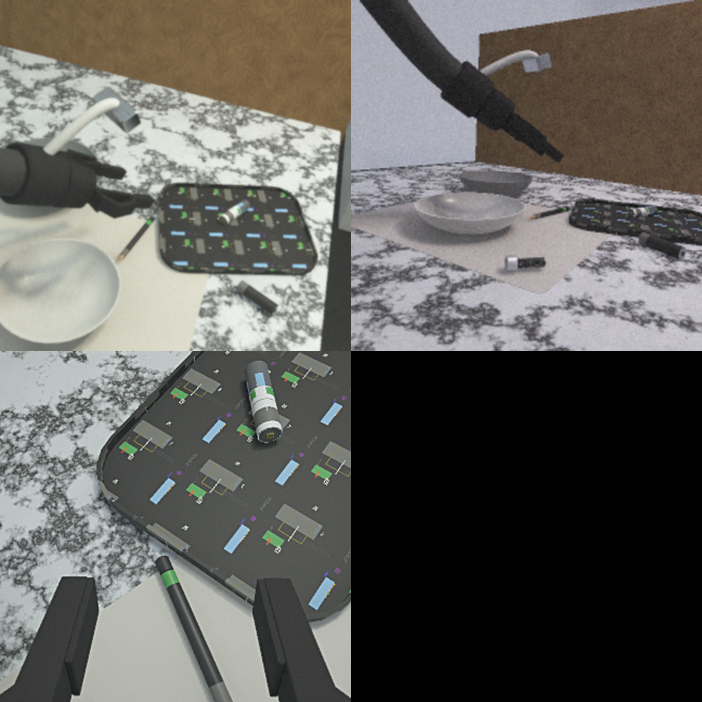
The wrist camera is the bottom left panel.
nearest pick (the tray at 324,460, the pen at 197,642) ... The pen.
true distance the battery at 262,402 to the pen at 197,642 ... 0.180 meters.
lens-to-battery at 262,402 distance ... 0.303 meters.
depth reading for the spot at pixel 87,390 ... 0.348 meters.
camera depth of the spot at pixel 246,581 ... 0.264 meters.
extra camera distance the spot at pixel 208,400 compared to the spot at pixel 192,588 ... 0.063 meters.
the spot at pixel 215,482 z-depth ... 0.297 meters.
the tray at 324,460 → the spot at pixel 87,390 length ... 0.203 meters.
